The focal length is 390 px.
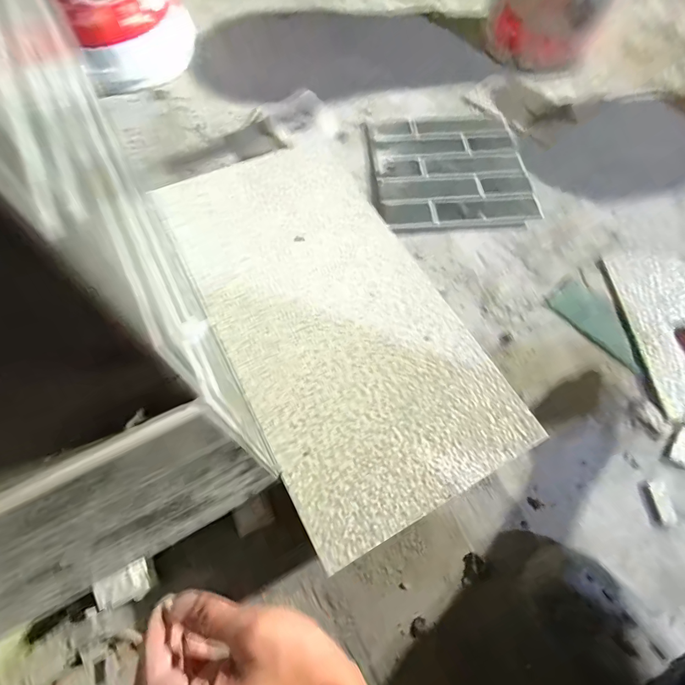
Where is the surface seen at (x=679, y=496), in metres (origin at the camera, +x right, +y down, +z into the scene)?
(0.454, 0.208, 0.527)

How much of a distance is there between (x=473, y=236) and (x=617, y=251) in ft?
0.840

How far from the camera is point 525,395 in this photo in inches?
22.95

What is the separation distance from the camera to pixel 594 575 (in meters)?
0.451

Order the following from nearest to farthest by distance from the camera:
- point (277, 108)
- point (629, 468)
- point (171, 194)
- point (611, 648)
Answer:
1. point (611, 648)
2. point (629, 468)
3. point (171, 194)
4. point (277, 108)

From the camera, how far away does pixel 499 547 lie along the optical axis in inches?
19.36

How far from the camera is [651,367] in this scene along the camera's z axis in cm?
60.1

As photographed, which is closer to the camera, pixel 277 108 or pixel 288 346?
pixel 288 346

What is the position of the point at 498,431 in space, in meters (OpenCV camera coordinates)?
(0.187, 0.107, 0.469)

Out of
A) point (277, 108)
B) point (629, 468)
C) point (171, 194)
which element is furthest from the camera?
point (277, 108)

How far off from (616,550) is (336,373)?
0.426 meters

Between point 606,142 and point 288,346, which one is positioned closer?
point 288,346

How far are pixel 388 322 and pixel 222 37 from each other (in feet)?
3.112

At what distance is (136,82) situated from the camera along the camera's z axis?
2.837 ft

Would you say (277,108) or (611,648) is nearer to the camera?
(611,648)

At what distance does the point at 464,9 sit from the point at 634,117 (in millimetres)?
560

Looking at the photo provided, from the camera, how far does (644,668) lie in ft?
1.302

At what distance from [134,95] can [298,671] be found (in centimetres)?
107.7

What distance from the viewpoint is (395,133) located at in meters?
0.834

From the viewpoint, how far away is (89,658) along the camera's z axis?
44.4 centimetres

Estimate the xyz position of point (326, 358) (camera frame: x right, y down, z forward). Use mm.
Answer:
(-20, 21, 498)

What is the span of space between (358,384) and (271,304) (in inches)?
6.42

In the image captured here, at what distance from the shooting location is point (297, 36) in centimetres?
103.6
